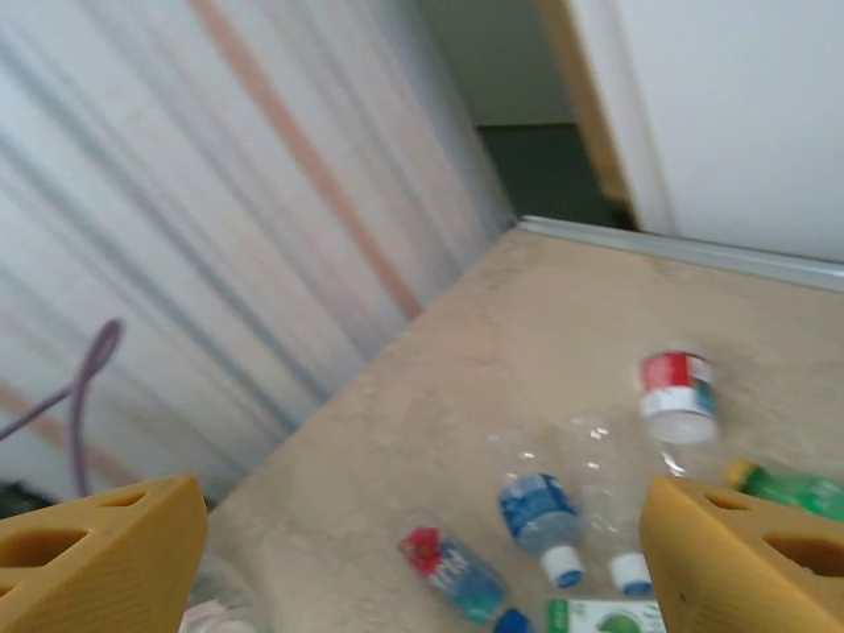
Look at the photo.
Starting at the white-capped bottle seen at (537, 511) in the picture, which direction, left or right, leads horizontally to the green bottle seen at (813, 493)?
=> right
If a divider were set up midway between the white-capped bottle seen at (537, 511) and the green bottle seen at (813, 493), which compartment would the green bottle seen at (813, 493) end up in, from the camera's view: right or left?
=> right
